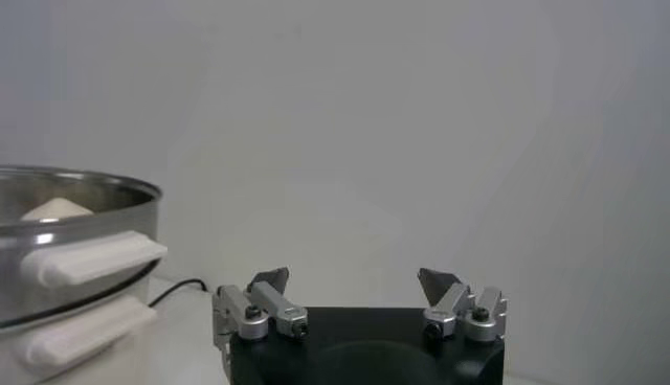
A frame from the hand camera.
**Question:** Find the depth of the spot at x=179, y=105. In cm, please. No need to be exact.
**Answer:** 62 centimeters.

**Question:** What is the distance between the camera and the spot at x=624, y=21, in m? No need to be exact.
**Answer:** 0.41 meters.

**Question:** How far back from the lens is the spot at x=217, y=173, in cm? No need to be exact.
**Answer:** 61 centimeters.

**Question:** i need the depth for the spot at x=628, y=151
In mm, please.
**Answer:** 418 millimeters.

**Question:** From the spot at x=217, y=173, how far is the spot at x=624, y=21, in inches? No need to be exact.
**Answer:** 24 inches.

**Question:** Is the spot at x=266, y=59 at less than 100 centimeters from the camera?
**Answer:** Yes.

